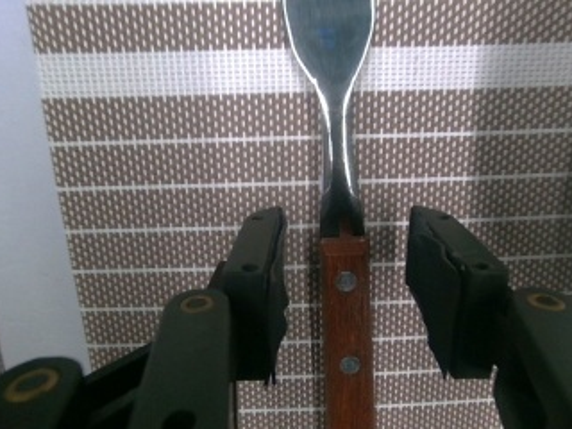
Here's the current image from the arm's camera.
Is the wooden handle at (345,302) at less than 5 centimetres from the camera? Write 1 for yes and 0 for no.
0
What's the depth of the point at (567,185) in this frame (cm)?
10.8 centimetres.
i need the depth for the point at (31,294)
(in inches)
4.9 inches.
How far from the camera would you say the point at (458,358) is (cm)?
7.0 centimetres.
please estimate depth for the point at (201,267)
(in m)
0.120 metres.
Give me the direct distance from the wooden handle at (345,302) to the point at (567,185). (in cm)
7.4 centimetres.
